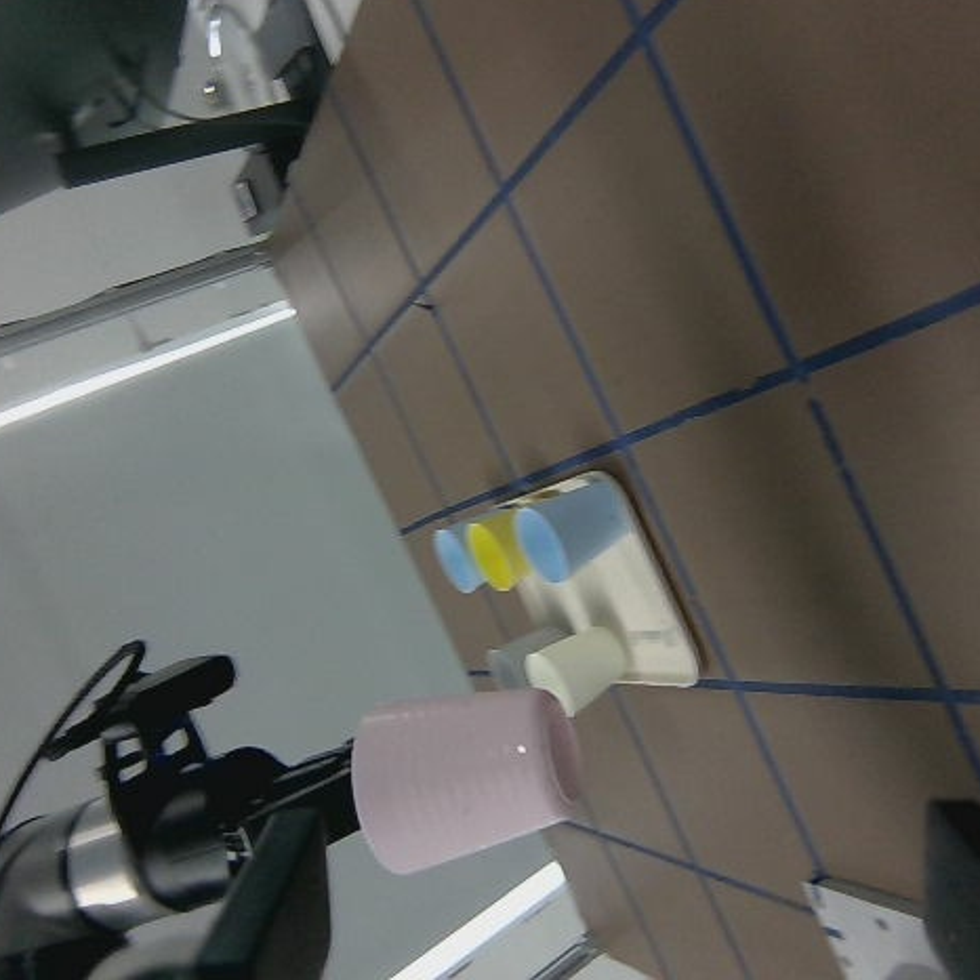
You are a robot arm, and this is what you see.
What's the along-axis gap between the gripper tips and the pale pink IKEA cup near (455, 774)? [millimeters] Roughly 240 millimeters ahead of the tips.
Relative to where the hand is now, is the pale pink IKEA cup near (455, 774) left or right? I'd say left.
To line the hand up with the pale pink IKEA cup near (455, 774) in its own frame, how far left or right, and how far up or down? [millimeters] Shift 51 millimeters to the left and 95 millimeters down.
